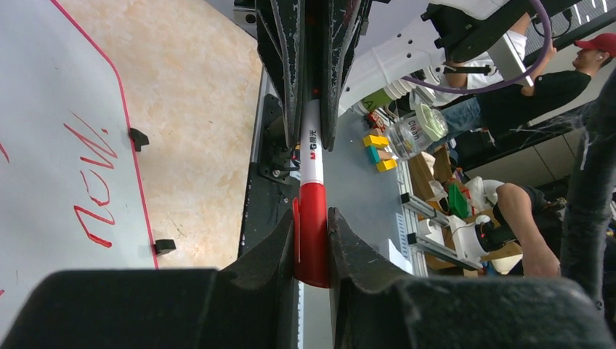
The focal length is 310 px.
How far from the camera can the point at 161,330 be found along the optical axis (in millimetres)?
31

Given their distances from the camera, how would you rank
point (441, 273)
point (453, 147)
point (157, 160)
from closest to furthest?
point (157, 160) < point (441, 273) < point (453, 147)

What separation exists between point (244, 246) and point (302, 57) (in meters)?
0.398

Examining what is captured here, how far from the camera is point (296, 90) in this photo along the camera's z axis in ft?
0.452

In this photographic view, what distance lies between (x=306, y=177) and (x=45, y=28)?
299 millimetres

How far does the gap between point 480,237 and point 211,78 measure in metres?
0.929

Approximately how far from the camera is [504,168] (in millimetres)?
4238

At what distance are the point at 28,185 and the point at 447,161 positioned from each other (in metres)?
3.132

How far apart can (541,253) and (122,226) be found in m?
0.942

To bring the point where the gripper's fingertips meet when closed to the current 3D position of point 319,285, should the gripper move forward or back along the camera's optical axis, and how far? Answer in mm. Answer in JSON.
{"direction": "back", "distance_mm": 31}

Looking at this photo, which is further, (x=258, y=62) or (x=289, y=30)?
(x=258, y=62)

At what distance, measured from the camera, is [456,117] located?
9.211 ft

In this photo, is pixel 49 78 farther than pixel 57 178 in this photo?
Yes

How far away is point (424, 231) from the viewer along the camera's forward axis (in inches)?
36.56

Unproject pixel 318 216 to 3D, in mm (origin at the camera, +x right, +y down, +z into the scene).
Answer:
(2, 17, 128)

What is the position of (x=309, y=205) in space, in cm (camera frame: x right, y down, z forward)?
(-0.1, 1.3, 13.0)

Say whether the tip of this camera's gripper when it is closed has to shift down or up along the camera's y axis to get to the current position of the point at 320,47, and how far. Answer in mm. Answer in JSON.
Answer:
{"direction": "up", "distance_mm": 76}

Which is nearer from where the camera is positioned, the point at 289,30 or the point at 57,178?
the point at 289,30

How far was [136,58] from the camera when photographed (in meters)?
0.477

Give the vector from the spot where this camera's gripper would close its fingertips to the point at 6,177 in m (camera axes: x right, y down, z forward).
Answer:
(-0.184, -0.018, 0.037)

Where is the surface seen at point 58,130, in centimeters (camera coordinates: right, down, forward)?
(-20.4, -3.5, 24.9)

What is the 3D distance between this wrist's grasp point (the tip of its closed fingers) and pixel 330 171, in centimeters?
58.0

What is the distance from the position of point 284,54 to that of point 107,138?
0.280 m

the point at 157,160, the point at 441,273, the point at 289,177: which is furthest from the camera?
the point at 441,273

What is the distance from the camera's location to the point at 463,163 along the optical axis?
4.312 meters

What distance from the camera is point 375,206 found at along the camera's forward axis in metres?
0.809

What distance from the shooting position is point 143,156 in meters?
0.425
